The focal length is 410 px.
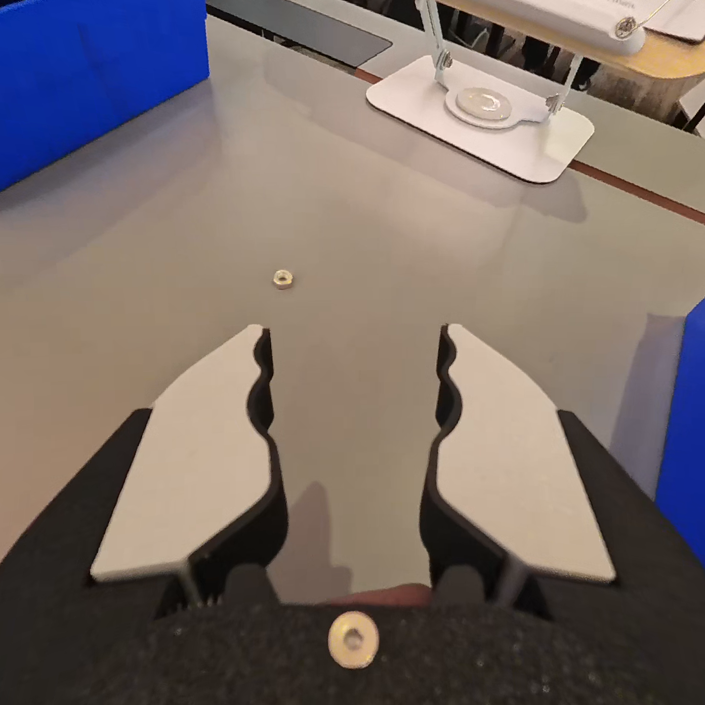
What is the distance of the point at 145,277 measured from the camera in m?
0.287

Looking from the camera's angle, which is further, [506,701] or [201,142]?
[201,142]

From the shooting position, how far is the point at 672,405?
0.878ft

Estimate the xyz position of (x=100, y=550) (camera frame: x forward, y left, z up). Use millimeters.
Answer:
(63, 38, -30)

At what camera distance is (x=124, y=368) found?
0.248m

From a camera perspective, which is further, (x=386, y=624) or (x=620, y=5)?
(x=620, y=5)

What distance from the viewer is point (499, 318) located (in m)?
0.297

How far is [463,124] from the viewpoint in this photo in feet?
1.417

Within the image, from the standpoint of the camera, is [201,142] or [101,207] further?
[201,142]

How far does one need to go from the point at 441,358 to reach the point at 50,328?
25.2 centimetres

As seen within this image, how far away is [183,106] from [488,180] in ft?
0.998

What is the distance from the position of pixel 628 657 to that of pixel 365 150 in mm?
417

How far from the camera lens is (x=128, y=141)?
36.6 centimetres

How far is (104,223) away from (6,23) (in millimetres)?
125

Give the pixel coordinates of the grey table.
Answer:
[136,292]

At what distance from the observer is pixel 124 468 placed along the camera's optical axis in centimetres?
7.7

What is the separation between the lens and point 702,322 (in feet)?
0.920

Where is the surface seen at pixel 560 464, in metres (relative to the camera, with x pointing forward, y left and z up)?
(0.077, -0.040, -0.021)
